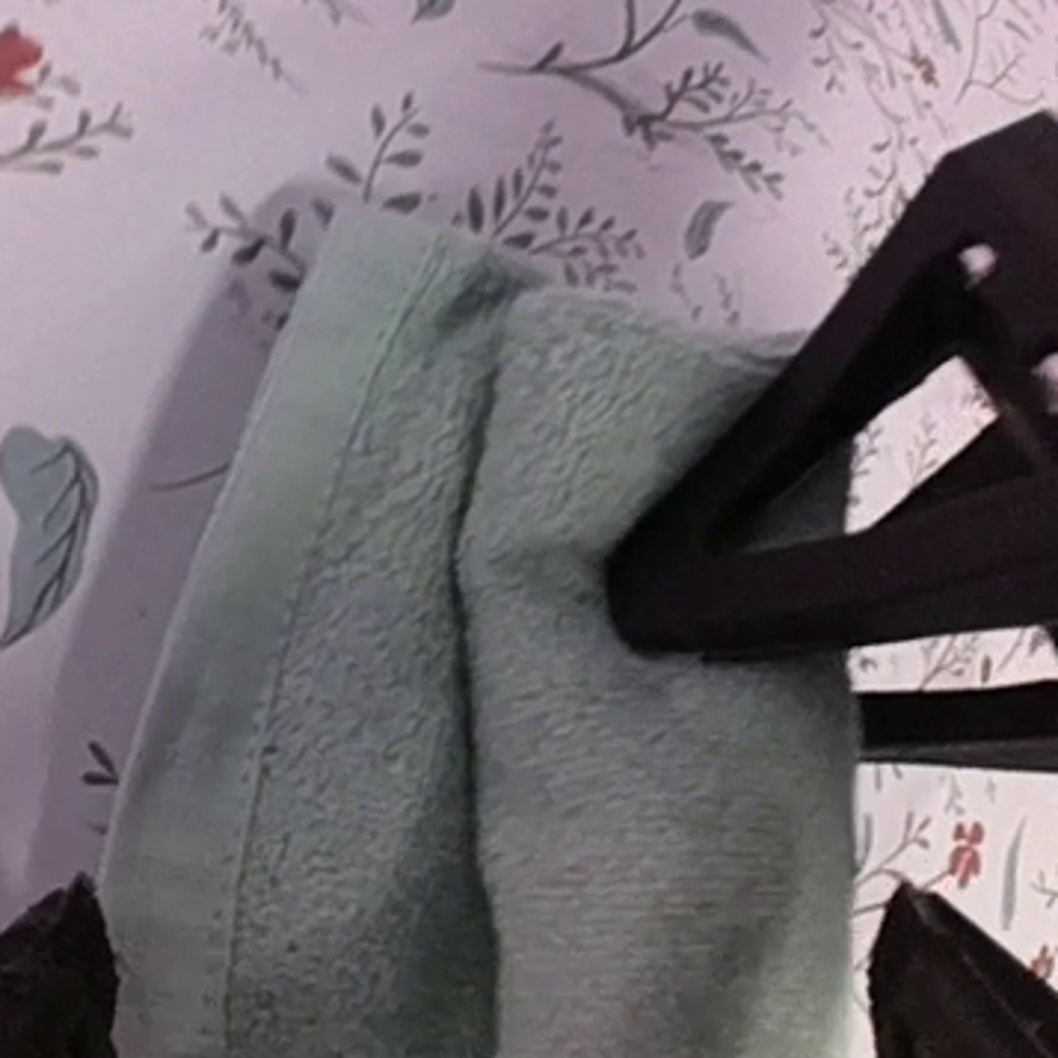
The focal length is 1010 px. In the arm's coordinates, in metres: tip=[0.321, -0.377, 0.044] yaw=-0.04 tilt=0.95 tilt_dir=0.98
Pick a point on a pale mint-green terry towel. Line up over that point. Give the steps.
Pale mint-green terry towel: at (475, 884)
Where the gripper would land: (378, 924)
Error right in the image ≈ 0.014 m
Error up in the image ≈ 0.004 m
Image right, in the arm's axes = (cos(yaw), sin(yaw)) = (cos(-0.04), sin(-0.04)) = (0.999, -0.040)
Image up, in the arm's axes = (-sin(yaw), cos(yaw)) = (0.040, 0.999)
Move = error right * image right + error up * image up = 0.014 * (0.999, -0.040) + 0.004 * (0.040, 0.999) = (0.014, 0.003) m
Goal = tip + move = (0.321, -0.377) + (0.014, 0.003) = (0.335, -0.374) m
Distance to move = sqrt(0.014^2 + 0.003^2) = 0.014 m
Already lined up (within 0.02 m)? 0.014 < 0.02, so yes
